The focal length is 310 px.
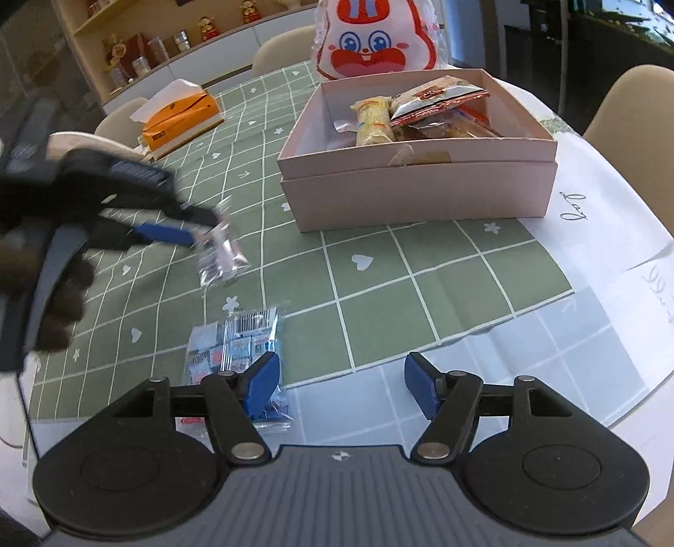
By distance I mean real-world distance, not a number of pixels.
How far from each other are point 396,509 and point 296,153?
9.81 inches

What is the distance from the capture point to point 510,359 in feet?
0.50

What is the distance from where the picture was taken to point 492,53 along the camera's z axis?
2.16 m

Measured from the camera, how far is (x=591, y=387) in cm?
12.8

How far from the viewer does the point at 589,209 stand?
0.658ft

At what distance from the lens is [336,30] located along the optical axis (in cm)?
37.6

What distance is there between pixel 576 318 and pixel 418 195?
0.450 ft

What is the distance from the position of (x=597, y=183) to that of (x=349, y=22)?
0.41 m

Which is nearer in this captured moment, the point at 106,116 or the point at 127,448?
the point at 127,448

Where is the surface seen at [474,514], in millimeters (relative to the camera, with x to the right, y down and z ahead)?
(22, 39, 39)

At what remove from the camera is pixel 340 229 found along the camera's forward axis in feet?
0.80

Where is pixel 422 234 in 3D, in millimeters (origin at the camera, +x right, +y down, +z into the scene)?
(59, -36, 221)

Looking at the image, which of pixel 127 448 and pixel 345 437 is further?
pixel 345 437

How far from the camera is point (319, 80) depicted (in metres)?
0.54

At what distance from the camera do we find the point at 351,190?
0.22 meters

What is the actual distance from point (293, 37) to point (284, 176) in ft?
2.90

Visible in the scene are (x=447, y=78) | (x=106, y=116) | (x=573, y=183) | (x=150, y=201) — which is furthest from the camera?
(x=106, y=116)

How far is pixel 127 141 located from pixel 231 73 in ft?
1.84

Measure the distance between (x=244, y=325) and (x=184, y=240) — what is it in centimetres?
12.9

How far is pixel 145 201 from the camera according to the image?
0.601 feet

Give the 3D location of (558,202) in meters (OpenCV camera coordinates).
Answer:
(0.184, -0.070, 0.214)

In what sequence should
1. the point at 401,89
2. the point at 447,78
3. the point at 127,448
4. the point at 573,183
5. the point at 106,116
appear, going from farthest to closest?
the point at 106,116 > the point at 401,89 > the point at 447,78 > the point at 573,183 > the point at 127,448

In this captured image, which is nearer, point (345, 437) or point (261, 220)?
point (345, 437)
